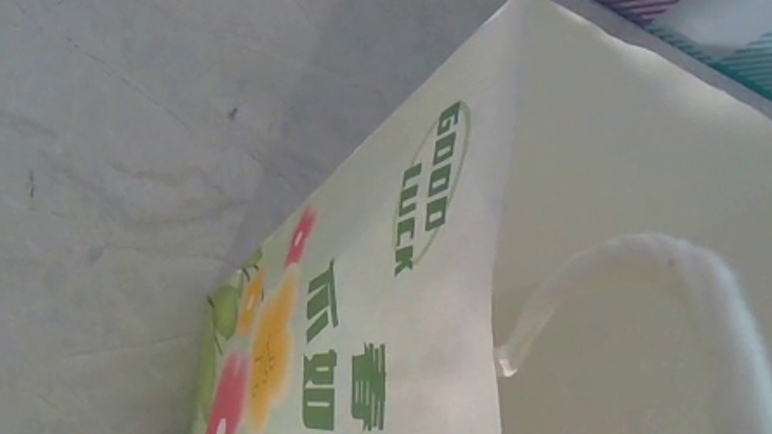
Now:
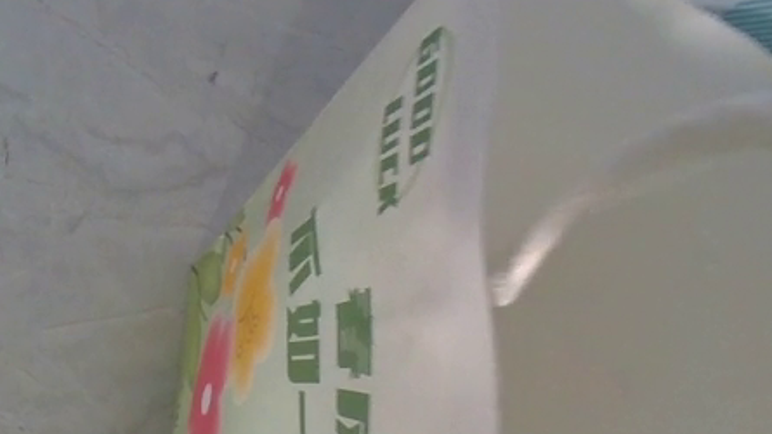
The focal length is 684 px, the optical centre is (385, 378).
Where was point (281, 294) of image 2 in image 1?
[298, 340]
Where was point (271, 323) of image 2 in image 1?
[287, 367]
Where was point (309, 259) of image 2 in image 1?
[327, 310]
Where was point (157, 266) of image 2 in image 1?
[173, 297]
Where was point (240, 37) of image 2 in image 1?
[260, 74]
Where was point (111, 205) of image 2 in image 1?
[131, 237]
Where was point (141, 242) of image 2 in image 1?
[159, 273]
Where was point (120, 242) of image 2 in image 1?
[139, 273]
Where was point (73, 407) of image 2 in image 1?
out of view
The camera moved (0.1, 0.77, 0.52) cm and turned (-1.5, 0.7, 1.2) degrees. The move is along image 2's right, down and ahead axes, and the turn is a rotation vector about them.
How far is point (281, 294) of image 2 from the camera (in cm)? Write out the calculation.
In image 1: (298, 340)
Lens distortion: small
With the camera's turn undone = (298, 340) rotated by (1.5, -0.7, -1.2) degrees = (288, 324)
Parallax in y = 324 - 294 = 30 px
Pixels from centre = 324 - 378 = -54 px
Depth = (focal length * move down - pixels from centre * move ahead) / parallax = (684 * 0.77 - (-54) * 0.52) / 30 = (526.68 - (-28.08)) / 30 = 554.76 / 30 = 18.5 cm
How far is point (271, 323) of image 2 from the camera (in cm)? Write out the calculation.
In image 1: (287, 367)
Lens distortion: small
With the camera's turn undone = (287, 367) rotated by (1.5, -0.7, -1.2) degrees = (278, 351)
Parallax in y = 351 - 323 = 28 px
Pixels from centre = 351 - 378 = -27 px
Depth = (focal length * move down - pixels from centre * move ahead) / parallax = (684 * 0.77 - (-27) * 0.52) / 28 = (526.68 - (-14.04)) / 28 = 540.72 / 28 = 19.3 cm
